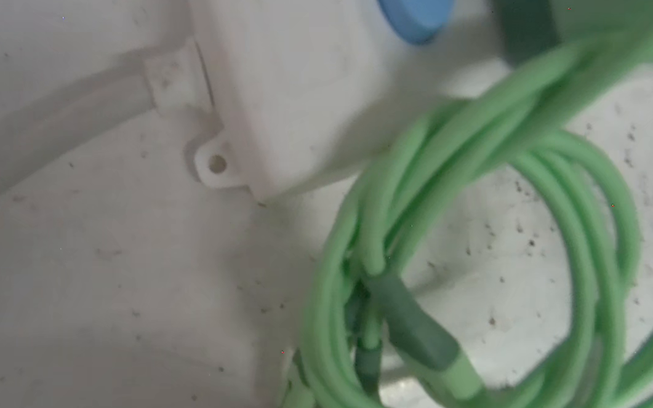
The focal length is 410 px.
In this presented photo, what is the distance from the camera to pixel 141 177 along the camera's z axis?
0.091 meters

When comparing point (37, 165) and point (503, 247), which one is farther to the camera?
point (503, 247)

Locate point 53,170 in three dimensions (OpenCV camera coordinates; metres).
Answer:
(-0.060, -0.007, 0.087)

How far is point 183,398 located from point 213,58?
69 mm

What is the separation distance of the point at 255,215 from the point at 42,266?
0.048m

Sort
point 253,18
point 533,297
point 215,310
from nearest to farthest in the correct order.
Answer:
point 253,18 → point 215,310 → point 533,297

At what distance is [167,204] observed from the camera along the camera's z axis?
0.303 feet

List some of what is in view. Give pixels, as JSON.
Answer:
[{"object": "coiled light green cable", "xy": [530, 277]}]

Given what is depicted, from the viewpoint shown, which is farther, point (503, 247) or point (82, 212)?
point (503, 247)

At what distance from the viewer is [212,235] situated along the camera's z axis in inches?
3.72

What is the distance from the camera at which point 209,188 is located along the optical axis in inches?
3.74

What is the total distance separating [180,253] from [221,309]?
1.6 centimetres

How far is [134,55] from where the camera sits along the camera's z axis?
0.092 m

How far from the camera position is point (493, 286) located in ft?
0.366

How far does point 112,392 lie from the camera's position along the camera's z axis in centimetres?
8.6

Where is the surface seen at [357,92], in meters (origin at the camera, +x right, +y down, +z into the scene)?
(0.005, -0.017, 0.074)

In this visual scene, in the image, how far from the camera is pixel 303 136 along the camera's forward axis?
0.235ft
